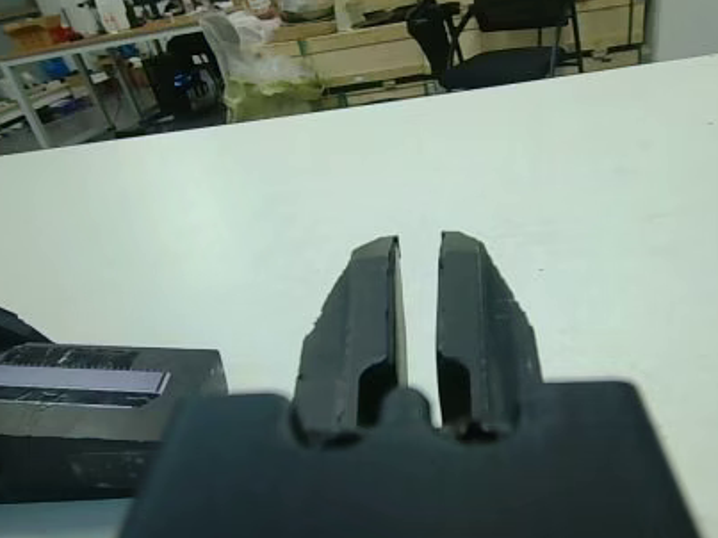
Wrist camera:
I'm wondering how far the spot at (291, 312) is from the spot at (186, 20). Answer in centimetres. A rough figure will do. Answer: Around 355 centimetres, point to point.
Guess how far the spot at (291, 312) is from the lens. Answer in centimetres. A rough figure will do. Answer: I'd estimate 32 centimetres.
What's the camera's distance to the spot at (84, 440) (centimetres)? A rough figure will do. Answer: Close to 21 centimetres.
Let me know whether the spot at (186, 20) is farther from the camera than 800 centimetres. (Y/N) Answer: N
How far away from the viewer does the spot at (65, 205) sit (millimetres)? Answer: Roughly 597 millimetres from the viewpoint.
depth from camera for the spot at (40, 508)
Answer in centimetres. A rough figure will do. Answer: About 23 centimetres from the camera.
